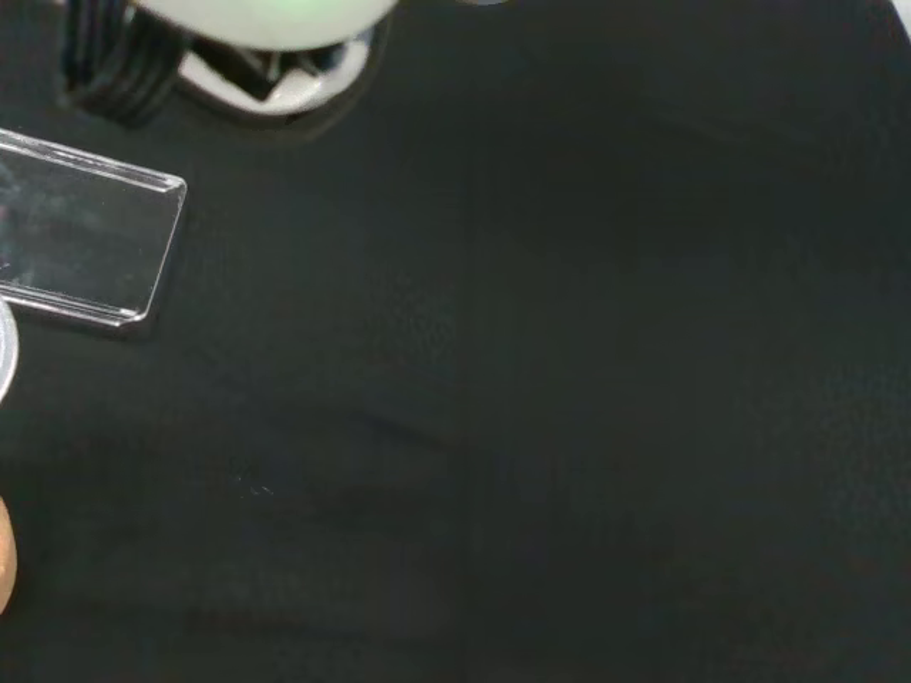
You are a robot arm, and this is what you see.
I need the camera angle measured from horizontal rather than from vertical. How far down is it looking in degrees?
51

